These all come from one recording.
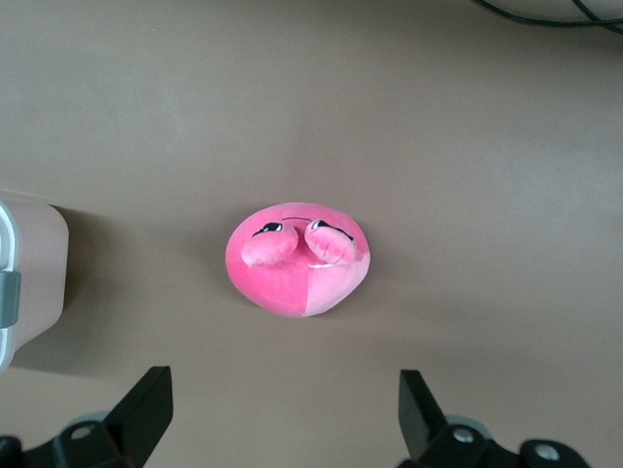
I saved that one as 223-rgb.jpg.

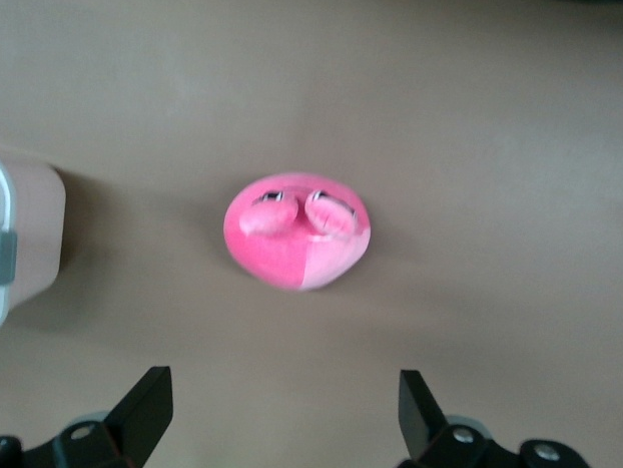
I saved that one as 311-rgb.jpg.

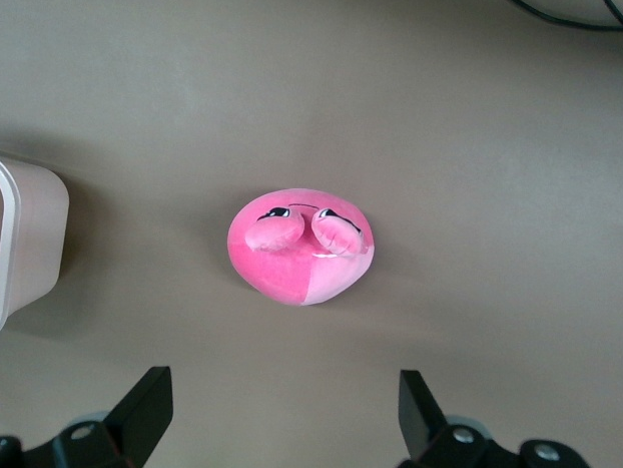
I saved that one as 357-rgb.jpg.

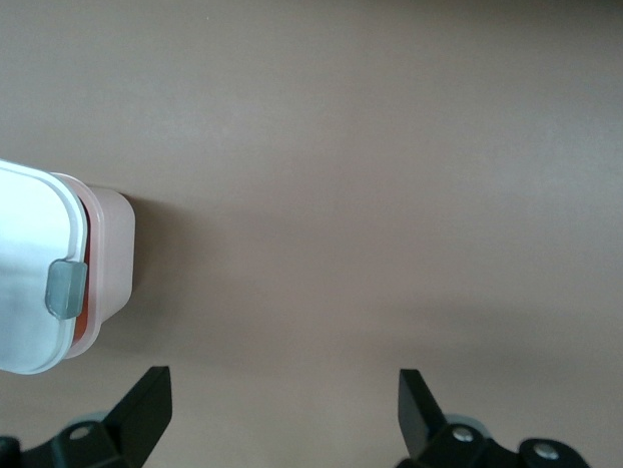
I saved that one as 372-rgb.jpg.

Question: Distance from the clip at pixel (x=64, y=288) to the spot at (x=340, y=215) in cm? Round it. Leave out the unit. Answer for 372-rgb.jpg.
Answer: 37

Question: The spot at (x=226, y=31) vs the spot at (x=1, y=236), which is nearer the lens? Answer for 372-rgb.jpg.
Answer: spot at (x=1, y=236)

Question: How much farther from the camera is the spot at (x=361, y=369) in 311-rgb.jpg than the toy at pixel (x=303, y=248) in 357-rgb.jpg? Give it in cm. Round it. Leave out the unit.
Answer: 19

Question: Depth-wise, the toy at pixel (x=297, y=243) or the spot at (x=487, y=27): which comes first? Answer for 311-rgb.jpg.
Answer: toy at pixel (x=297, y=243)

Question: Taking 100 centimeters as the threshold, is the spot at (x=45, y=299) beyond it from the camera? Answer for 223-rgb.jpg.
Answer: Nope.

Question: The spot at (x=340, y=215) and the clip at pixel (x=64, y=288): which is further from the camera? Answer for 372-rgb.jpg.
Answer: spot at (x=340, y=215)

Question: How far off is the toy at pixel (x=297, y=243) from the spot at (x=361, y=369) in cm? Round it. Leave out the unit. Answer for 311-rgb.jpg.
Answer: 29

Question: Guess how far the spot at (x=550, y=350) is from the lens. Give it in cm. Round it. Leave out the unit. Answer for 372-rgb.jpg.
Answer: 59

